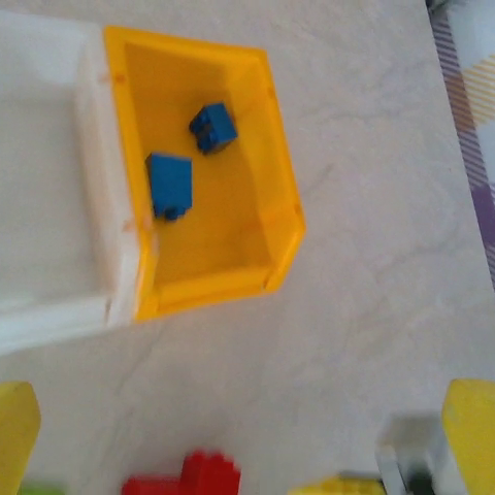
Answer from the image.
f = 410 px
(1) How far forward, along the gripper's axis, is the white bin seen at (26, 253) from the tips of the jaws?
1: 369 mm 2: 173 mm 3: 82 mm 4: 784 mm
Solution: 2
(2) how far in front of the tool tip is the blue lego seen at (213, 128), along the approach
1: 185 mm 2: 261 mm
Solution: 2
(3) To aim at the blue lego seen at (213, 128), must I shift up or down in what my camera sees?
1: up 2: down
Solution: 1
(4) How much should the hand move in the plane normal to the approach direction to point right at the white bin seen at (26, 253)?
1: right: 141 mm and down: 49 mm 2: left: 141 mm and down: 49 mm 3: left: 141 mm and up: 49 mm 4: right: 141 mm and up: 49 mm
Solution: 2
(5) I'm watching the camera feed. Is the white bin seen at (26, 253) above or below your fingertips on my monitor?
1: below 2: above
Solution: 2
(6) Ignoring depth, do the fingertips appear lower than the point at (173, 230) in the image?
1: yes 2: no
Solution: 1
